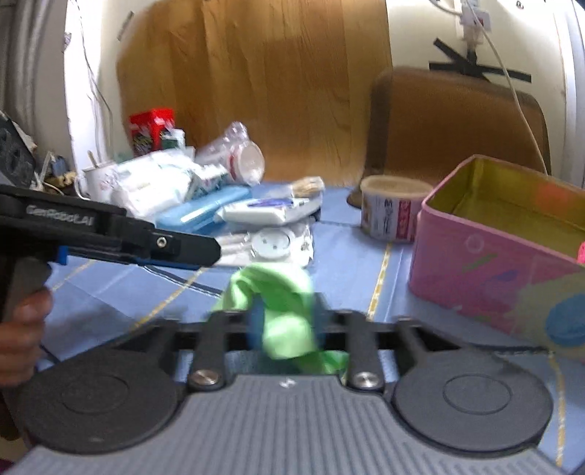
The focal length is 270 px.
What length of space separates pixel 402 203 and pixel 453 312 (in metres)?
0.119

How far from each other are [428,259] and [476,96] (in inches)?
15.00

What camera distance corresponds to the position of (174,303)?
203 millimetres

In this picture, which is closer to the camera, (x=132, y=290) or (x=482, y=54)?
(x=132, y=290)

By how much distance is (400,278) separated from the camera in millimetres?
209

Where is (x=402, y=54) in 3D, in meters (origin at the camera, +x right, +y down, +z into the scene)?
(0.216, -0.332, 0.389)

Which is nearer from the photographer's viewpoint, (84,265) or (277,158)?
(84,265)

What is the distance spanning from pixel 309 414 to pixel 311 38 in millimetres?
569

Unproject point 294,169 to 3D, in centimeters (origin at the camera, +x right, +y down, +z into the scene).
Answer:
(1.9, -13.3, 55.0)

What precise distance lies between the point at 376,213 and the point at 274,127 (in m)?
0.366

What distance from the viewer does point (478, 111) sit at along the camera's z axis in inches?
13.46

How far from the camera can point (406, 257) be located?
236 millimetres

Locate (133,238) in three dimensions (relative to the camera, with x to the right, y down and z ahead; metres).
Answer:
(-0.060, 0.002, 0.097)

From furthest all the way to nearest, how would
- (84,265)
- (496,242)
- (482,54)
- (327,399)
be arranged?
(482,54)
(84,265)
(496,242)
(327,399)

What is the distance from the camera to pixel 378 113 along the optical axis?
0.440m

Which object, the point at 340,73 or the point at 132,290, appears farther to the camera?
the point at 340,73

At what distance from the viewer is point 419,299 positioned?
0.183 meters

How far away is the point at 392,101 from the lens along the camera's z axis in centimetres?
41.5

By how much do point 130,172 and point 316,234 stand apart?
0.855 ft

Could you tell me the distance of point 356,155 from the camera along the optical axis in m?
0.504

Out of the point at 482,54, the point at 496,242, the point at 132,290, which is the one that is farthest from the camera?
the point at 482,54

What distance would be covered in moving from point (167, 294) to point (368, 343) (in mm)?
188

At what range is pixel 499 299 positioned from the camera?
0.438 ft
